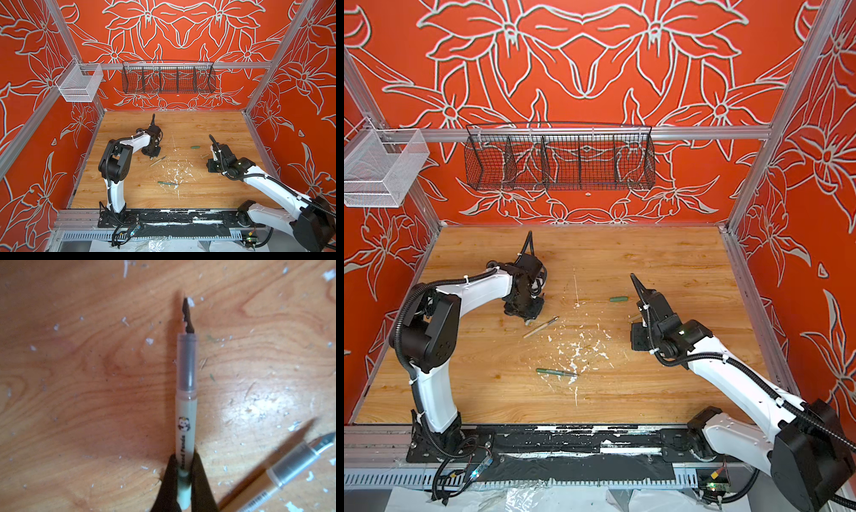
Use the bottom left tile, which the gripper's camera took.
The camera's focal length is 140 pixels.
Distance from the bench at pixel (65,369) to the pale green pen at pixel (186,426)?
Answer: Best guess: 7.5 centimetres.
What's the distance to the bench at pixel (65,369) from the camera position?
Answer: 8.7 centimetres from the camera.
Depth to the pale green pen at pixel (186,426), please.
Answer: About 7.7 centimetres.
